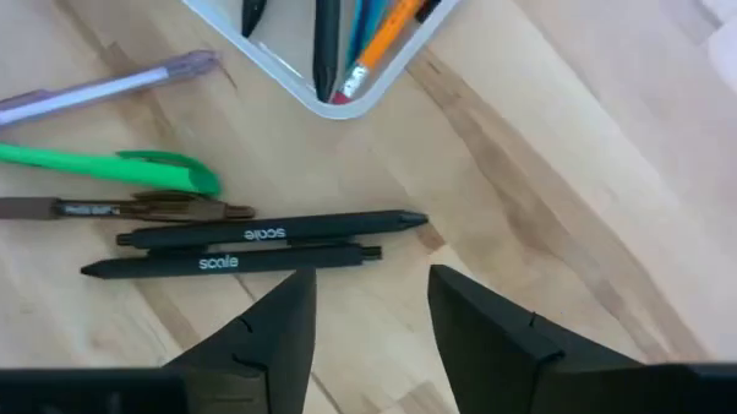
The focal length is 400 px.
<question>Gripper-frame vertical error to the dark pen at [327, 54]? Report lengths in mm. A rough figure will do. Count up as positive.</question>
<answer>+62</answer>
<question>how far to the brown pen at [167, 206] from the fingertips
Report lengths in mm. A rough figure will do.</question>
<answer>123</answer>
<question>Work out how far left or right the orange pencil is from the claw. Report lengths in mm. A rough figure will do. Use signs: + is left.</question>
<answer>-7</answer>
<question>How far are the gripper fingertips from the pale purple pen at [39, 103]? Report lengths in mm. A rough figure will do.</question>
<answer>199</answer>
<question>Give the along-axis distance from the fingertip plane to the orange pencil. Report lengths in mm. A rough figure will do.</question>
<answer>87</answer>
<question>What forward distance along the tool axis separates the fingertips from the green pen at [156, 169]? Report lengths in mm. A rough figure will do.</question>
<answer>83</answer>
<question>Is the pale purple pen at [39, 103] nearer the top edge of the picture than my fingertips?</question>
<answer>yes</answer>
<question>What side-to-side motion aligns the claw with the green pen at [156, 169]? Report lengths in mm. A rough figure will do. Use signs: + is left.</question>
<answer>+97</answer>
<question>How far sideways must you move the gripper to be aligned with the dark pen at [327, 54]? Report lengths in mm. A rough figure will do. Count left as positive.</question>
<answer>+17</answer>
